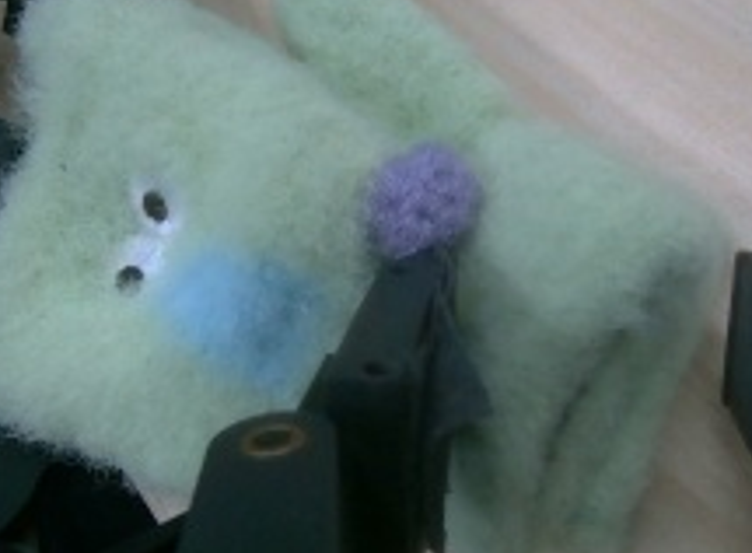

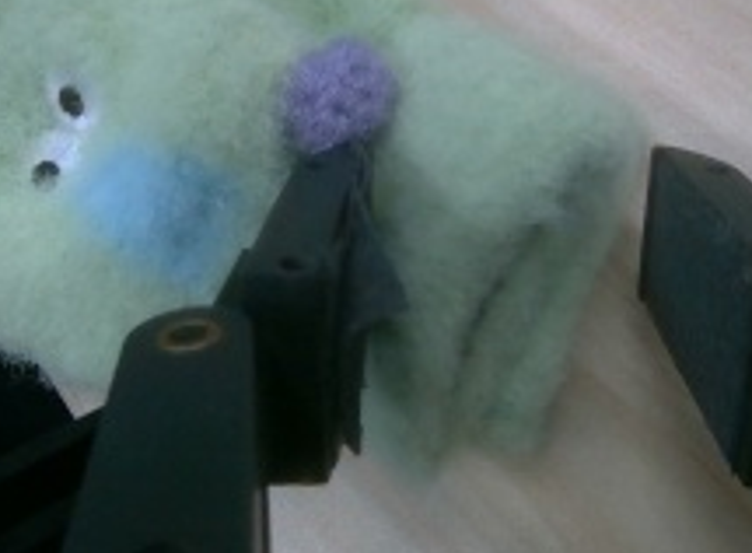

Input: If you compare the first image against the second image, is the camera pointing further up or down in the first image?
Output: up
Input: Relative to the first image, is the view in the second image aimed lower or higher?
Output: lower
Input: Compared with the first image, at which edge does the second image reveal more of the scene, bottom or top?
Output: bottom
